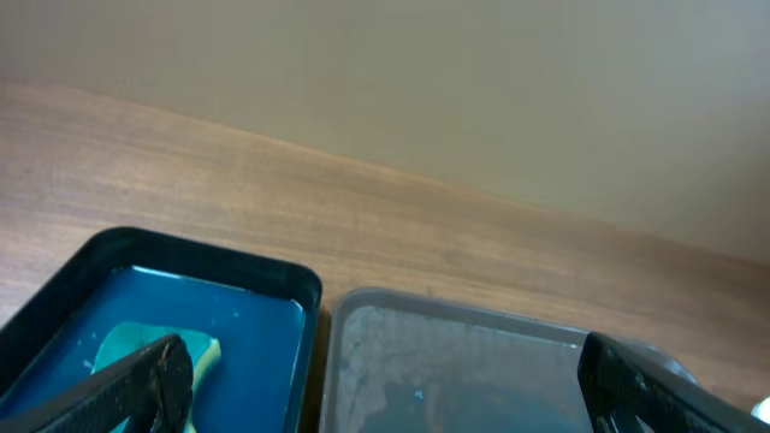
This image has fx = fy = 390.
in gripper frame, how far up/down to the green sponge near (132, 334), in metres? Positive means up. -0.112
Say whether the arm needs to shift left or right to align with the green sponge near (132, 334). left
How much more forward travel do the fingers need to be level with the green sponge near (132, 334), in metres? 0.126
